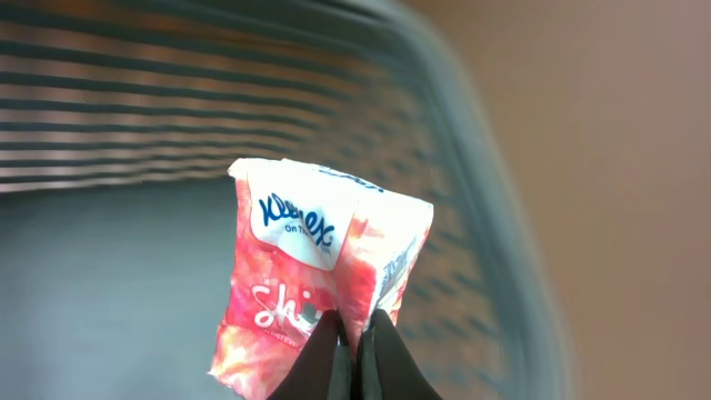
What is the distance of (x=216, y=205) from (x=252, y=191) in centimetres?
30.3

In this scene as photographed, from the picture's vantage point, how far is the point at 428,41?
10.70 inches

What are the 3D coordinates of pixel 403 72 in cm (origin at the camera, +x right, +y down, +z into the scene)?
(3.6, -9.9, 27.9)

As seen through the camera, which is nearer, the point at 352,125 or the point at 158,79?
the point at 158,79

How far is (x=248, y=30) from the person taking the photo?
23.5 cm

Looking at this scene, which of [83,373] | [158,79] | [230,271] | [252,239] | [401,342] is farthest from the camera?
[230,271]

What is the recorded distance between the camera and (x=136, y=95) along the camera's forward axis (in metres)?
0.245

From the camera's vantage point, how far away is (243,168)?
0.341 feet

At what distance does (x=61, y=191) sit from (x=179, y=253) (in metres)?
0.107

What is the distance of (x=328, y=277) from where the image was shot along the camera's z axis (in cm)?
9.4

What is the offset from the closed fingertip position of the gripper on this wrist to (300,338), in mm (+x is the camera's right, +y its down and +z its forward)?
(-15, 6, 8)

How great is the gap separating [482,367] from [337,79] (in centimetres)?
25.2

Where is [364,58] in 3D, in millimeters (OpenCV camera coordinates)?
(6, -113, 285)

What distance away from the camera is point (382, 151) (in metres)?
0.307

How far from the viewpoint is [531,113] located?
44.3 centimetres

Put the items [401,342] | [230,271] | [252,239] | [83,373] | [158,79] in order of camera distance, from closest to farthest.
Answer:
1. [401,342]
2. [252,239]
3. [158,79]
4. [83,373]
5. [230,271]

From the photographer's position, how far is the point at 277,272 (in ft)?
0.340

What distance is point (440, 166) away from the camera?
279 millimetres

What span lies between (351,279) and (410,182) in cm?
21.9

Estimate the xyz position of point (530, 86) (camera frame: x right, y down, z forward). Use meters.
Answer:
(0.215, -0.143, 0.445)

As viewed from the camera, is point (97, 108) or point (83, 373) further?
point (83, 373)

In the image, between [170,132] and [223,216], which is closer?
[170,132]

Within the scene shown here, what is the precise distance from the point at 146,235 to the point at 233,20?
0.214 m

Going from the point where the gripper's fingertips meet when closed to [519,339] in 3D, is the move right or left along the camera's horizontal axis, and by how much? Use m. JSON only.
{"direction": "right", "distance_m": 0.113}

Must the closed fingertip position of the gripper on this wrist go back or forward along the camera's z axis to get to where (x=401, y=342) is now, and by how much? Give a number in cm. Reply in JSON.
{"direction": "back", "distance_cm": 2.2}

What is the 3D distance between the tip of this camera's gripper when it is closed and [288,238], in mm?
30

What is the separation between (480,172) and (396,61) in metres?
0.107
